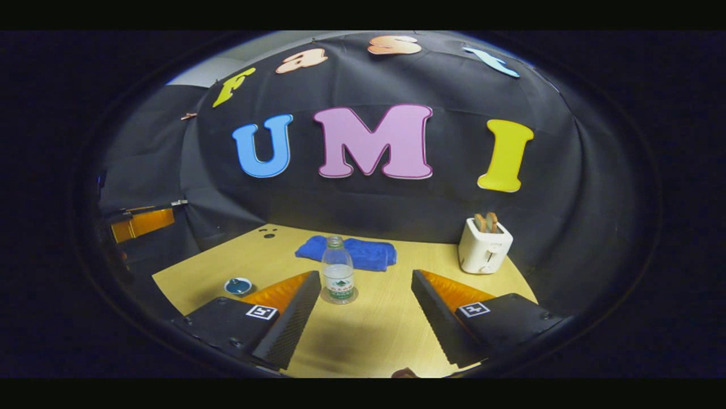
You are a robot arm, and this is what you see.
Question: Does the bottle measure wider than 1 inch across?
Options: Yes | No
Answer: Yes

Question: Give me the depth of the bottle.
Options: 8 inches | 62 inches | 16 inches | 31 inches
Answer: 16 inches

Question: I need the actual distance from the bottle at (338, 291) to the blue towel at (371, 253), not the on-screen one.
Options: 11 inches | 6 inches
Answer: 11 inches

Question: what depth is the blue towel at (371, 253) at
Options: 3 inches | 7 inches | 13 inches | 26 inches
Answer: 26 inches

